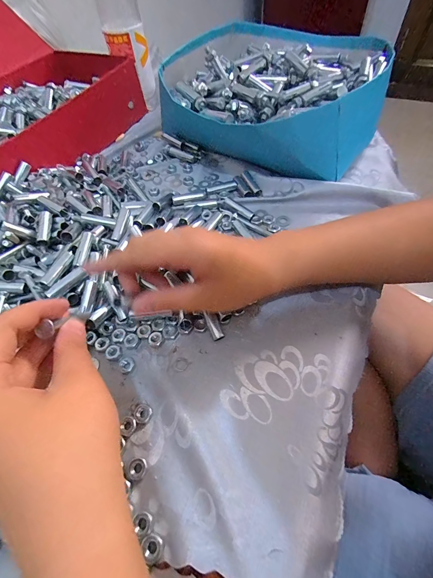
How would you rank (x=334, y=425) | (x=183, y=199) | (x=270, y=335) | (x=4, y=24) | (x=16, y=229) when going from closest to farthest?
(x=334, y=425)
(x=270, y=335)
(x=16, y=229)
(x=183, y=199)
(x=4, y=24)

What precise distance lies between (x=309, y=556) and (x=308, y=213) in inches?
11.95

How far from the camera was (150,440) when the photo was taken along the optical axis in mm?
208

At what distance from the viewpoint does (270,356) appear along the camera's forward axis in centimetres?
23.6

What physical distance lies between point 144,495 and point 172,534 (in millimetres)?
29

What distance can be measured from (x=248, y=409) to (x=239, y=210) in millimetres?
215

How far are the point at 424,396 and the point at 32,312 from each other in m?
0.452

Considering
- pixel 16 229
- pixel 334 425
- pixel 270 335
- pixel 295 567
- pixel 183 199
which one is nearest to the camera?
pixel 295 567

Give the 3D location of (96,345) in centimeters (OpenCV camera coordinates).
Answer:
(-10.7, 5.1, 24.9)

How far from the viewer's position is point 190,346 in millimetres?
246

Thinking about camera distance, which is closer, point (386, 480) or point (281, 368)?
point (281, 368)

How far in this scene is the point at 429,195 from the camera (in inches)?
25.21

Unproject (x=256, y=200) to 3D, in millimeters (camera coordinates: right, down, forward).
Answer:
(49, -107, 337)

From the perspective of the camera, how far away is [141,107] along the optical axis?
47.2cm

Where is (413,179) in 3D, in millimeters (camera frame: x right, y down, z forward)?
(436, -242, 618)

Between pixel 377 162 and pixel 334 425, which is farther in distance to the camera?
pixel 377 162

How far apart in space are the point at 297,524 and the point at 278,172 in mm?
356

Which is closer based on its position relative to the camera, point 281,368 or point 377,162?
point 281,368

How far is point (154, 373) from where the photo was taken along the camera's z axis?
23.5 centimetres

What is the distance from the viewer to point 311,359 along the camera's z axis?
232mm

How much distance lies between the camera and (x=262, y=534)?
0.569ft

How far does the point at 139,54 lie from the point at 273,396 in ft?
1.851

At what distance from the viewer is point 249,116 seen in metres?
0.313
